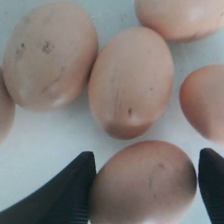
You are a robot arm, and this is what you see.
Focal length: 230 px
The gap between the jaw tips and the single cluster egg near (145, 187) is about 27 millimeters.
